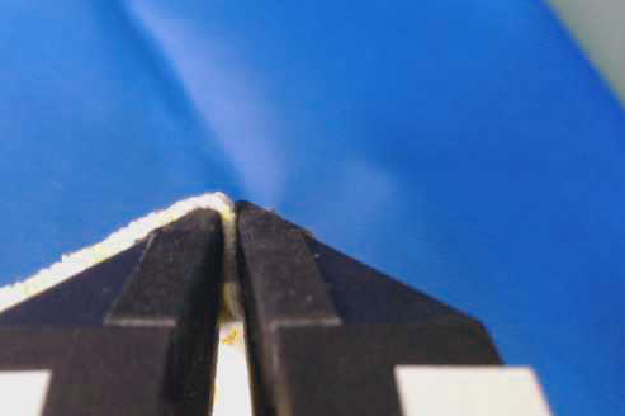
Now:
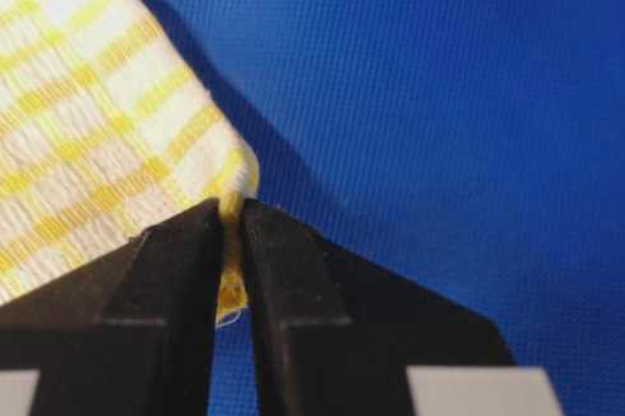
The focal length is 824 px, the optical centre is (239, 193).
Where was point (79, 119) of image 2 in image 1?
hidden
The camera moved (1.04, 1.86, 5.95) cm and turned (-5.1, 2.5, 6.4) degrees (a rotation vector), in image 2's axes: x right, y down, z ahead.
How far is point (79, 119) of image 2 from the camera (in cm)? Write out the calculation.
In image 1: hidden, so can't triangulate
Depth by eye ≈ 18.6 cm
